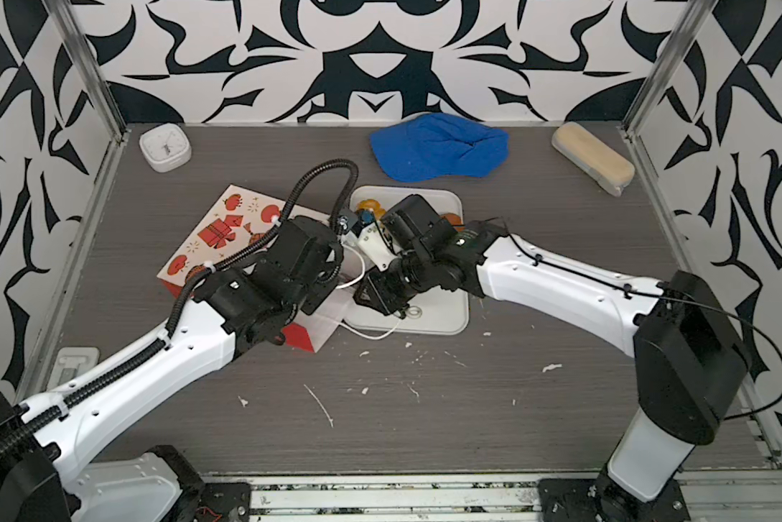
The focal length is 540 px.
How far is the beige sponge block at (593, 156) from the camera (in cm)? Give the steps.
Physical span ~ 18.9 cm
Edges: (557, 126), (629, 186)
Span in pixels = sqrt((629 - 557)**2 + (186 - 126)**2) = 94 px
Depth = focal length * physical span / span in pixels = 540 * 18.9 / 94 = 108.6 cm
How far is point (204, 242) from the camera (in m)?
0.910
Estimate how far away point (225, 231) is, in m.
0.913
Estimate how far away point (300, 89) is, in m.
1.193
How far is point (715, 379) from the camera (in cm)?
47.7
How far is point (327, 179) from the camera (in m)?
0.584
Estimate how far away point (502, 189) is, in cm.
112.2
